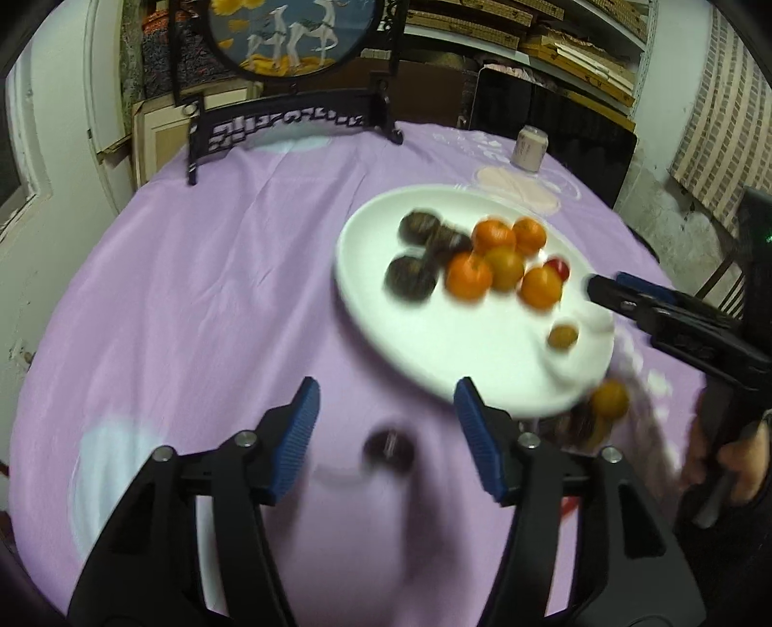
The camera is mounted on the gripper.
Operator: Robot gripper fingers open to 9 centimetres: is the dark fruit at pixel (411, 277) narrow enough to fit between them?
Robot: Yes
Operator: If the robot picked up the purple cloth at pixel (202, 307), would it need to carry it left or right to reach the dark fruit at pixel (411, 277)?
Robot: Right
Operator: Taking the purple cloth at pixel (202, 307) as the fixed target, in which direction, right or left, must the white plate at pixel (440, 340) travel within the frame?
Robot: Left
